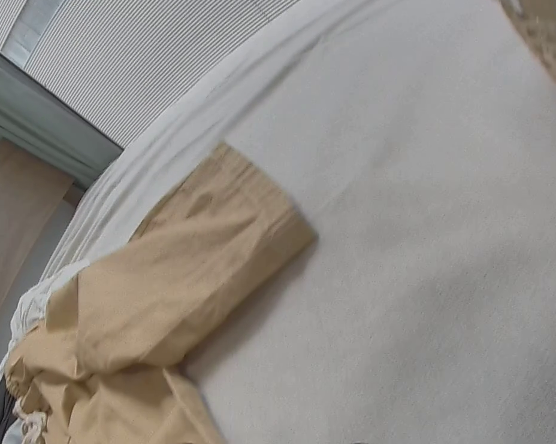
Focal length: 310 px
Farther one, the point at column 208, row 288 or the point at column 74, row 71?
the point at column 74, row 71
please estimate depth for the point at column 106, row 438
17.7 centimetres
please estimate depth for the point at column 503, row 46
17.8 centimetres
